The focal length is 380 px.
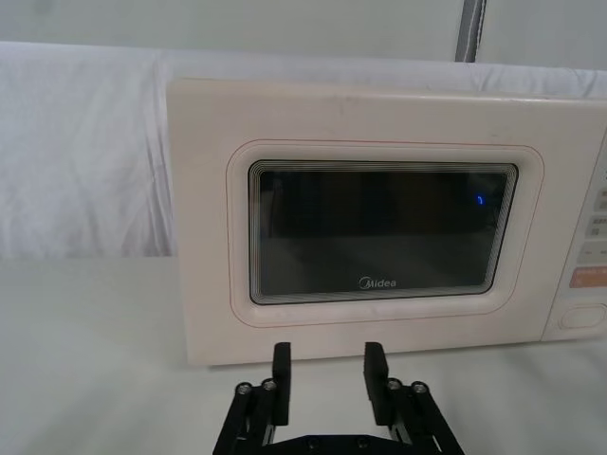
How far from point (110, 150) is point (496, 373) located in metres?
0.59

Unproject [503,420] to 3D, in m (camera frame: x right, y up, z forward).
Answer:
(0.163, -0.159, 0.308)

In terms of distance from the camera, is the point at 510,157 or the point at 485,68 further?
the point at 485,68

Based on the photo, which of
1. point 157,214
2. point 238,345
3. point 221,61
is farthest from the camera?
point 157,214

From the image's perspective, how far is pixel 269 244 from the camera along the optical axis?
0.31m

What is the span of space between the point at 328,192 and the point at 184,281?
0.13 metres

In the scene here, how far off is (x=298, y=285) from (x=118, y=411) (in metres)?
0.18

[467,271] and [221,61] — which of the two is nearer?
[467,271]

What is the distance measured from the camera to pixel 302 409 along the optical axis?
312 mm

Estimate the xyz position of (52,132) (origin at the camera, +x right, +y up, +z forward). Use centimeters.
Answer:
(-38.0, 14.5, 55.9)

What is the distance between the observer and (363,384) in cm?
33.7

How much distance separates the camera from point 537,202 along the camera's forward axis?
0.33 m

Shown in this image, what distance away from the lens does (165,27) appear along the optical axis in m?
0.74

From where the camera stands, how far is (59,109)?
1.805ft

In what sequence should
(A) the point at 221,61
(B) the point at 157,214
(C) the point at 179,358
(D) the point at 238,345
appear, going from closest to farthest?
1. (D) the point at 238,345
2. (C) the point at 179,358
3. (A) the point at 221,61
4. (B) the point at 157,214

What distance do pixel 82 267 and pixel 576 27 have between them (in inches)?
44.86

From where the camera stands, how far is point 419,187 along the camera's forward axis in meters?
0.31

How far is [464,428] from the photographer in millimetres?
300

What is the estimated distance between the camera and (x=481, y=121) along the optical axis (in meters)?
0.30

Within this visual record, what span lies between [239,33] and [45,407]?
2.378ft

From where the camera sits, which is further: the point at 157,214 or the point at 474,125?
the point at 157,214

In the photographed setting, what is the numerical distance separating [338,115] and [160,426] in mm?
278

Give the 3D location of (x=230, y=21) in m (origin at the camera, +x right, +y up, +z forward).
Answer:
(-0.153, 0.425, 0.764)
